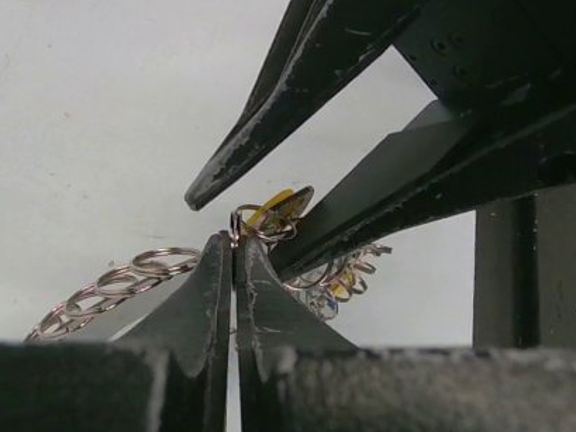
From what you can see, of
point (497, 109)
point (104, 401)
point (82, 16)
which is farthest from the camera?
point (82, 16)

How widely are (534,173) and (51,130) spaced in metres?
0.387

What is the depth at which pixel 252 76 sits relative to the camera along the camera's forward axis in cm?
45.6

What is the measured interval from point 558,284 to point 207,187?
331 millimetres

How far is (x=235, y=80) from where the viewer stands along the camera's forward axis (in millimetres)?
453

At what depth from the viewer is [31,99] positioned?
42.8cm

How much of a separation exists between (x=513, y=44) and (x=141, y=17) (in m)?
0.416

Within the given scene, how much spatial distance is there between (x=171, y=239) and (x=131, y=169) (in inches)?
2.62

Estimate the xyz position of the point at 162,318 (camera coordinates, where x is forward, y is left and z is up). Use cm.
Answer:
(9.0, 2.1, -1.7)

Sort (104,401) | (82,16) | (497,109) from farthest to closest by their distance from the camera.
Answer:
(82,16) → (497,109) → (104,401)

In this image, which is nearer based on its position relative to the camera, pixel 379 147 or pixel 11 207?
pixel 379 147

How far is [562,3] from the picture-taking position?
112 millimetres

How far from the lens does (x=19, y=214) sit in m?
0.384

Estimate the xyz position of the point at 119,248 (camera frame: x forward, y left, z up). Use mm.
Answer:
(381, 120, -23)

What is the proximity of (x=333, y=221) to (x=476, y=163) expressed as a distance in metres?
0.039

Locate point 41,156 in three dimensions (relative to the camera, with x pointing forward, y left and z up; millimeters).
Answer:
(406, 190, 45)

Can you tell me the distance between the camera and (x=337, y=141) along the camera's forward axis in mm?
435

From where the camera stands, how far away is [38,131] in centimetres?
41.5

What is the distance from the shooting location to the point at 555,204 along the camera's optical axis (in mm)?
424

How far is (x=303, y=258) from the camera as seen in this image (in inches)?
5.87

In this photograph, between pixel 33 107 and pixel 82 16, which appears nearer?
pixel 33 107

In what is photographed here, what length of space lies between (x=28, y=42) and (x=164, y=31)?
0.387ft

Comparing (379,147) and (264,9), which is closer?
(379,147)
